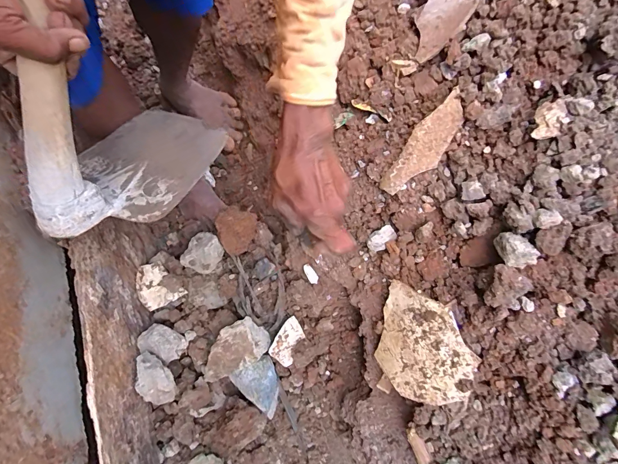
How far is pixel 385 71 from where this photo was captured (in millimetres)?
475

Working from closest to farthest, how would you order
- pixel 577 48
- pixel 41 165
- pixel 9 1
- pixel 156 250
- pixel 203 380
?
pixel 9 1
pixel 41 165
pixel 577 48
pixel 203 380
pixel 156 250

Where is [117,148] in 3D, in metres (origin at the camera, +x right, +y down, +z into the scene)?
(-0.261, -0.114, 0.486)

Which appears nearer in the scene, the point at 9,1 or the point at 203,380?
the point at 9,1

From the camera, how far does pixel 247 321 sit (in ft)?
1.923

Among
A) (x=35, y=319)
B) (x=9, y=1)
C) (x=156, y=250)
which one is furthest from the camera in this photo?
(x=156, y=250)

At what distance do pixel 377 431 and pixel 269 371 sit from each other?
209 mm

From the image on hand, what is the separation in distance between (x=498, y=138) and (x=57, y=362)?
0.581m

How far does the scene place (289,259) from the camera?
1.995 feet

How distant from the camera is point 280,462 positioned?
63.0cm

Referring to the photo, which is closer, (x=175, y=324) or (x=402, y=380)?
(x=402, y=380)

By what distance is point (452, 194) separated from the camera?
0.432 metres

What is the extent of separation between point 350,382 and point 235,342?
0.642ft

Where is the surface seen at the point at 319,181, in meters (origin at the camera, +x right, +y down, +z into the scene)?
(0.010, -0.050, 0.353)

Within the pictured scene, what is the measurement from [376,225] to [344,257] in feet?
0.220

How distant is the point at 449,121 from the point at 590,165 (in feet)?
0.476

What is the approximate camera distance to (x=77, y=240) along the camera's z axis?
0.497 meters

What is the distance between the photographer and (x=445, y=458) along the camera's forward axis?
40.4 centimetres

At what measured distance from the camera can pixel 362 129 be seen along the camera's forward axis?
0.515 metres

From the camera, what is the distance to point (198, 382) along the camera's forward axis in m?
0.593

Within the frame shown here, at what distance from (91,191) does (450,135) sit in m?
0.404

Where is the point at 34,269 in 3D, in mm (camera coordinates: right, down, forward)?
(-334, 45, 432)
